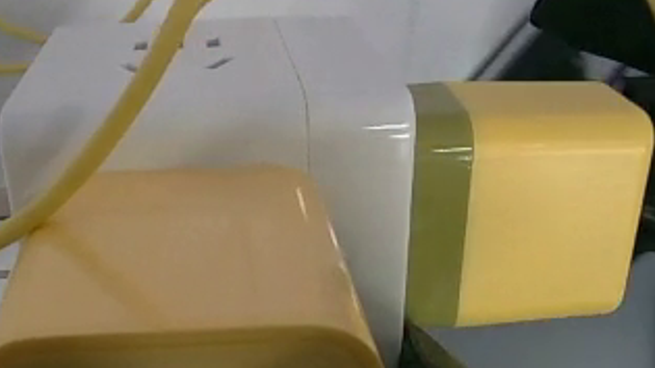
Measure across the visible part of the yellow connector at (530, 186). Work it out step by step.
Physical span ≈ 4.2 cm
Endpoints: (527, 319), (533, 84)
Span in the image = √((533 − 527)² + (319 − 84)²) = 235 px
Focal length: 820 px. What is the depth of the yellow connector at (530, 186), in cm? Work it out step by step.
Depth = focal length × physical span ÷ span in the image = 820 × 4.2 ÷ 235 = 14.7 cm
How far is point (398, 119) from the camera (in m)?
0.119
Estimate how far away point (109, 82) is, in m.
0.122
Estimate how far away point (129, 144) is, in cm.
11.5
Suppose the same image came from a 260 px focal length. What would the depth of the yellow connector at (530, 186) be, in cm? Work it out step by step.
Depth = focal length × physical span ÷ span in the image = 260 × 4.2 ÷ 235 = 4.6 cm
